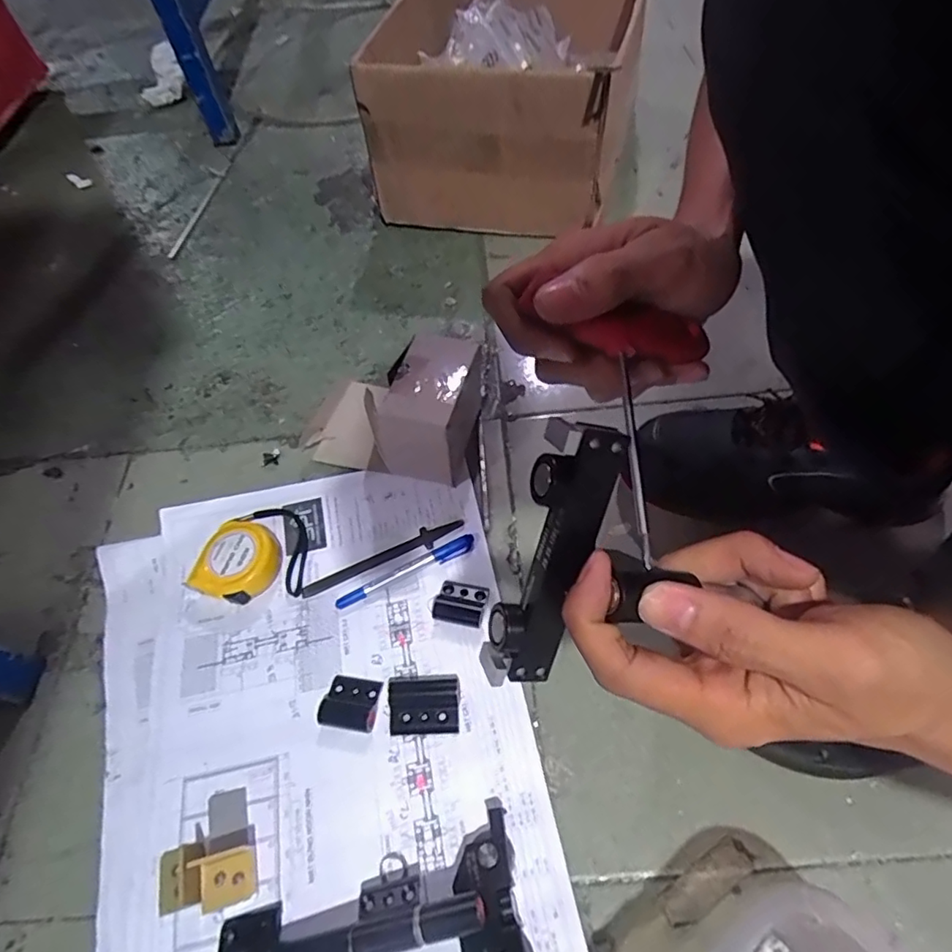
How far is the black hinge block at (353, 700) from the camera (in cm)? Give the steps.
Edges: (319, 704), (376, 715)
Actual span ≈ 4.6 cm
Apparent span = √((376 - 319)² + (715 - 704)²) = 58 px
Focal length ≈ 570 px
Depth = focal length · actual span / apparent span = 570 · 4.6 / 58 = 45.2 cm
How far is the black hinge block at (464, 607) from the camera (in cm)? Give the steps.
Edges: (434, 598), (485, 609)
Actual span ≈ 4.5 cm
Apparent span = √((485 - 434)² + (609 - 598)²) = 52 px
Depth = focal length · actual span / apparent span = 570 · 4.5 / 52 = 49.3 cm
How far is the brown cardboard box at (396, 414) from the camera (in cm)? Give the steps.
Edges: (317, 411), (480, 410)
Actual span ≈ 16.2 cm
Apparent span = √((480 - 317)² + (411 - 410)²) = 163 px
Depth = focal length · actual span / apparent span = 570 · 16.2 / 163 = 56.7 cm
